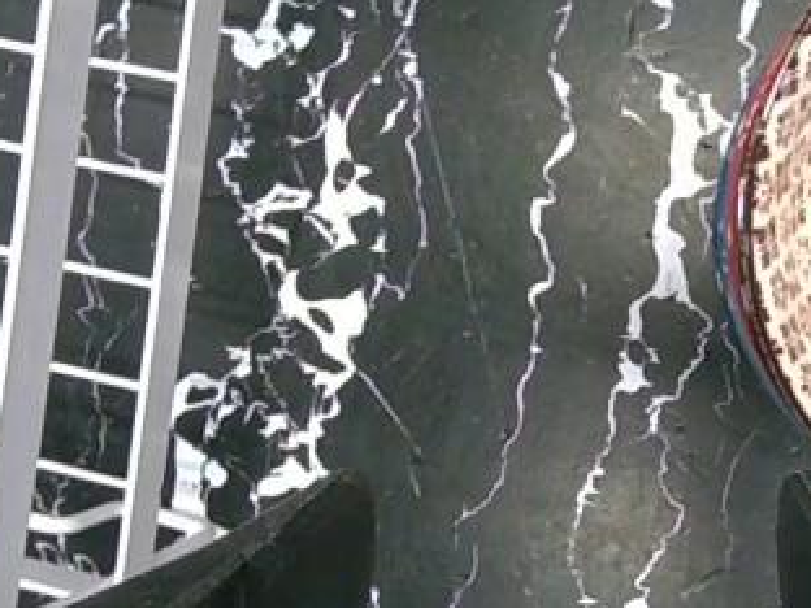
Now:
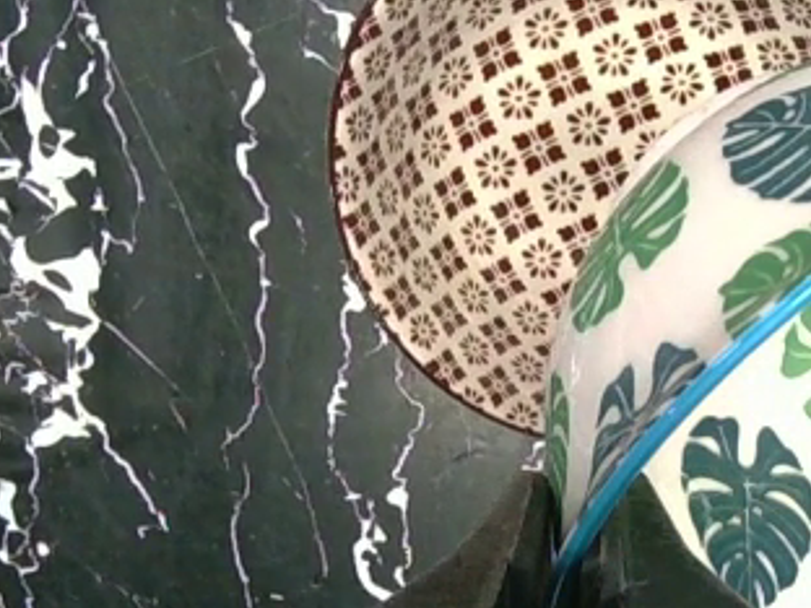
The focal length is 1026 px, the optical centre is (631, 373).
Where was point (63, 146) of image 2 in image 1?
[357, 182]
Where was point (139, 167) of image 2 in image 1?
[428, 211]
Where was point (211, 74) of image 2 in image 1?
[521, 123]
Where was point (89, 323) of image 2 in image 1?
[343, 370]
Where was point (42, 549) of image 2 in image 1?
out of view
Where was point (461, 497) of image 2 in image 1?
out of view
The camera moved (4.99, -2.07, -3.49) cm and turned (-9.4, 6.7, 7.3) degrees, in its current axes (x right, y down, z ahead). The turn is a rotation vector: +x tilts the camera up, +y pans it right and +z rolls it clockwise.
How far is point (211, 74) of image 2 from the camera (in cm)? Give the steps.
Same point in image 1: (521, 123)
Lens distortion: small
Corrected for the turn = (521, 123) rotated by (9.4, -6.7, -7.3) degrees = (343, -46)
Shift in x = 343 - 211 = 132 px
Pixels from centre = 343 - 631 = -288 px
Depth = (focal length · move right - pixels from centre · move ahead) / shift = (1026 · 4.99 - (-288) · (-3.49)) / 132 = (5119.74 - 1005.12) / 132 = 4114.62 / 132 = 31.2 cm
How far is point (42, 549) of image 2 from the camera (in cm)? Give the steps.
Same point in image 1: out of view, so can't triangulate
Estimated depth ≈ 34.5 cm
